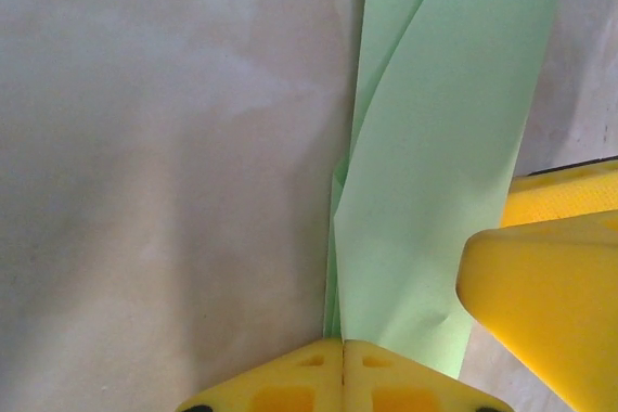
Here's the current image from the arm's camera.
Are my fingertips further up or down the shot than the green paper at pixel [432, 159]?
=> In the shot, the fingertips appear further down.
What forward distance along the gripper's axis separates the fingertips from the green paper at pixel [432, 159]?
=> Around 2.8 cm forward.
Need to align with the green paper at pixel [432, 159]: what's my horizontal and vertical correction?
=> Approximately 2.1 cm right and 3.7 cm up.
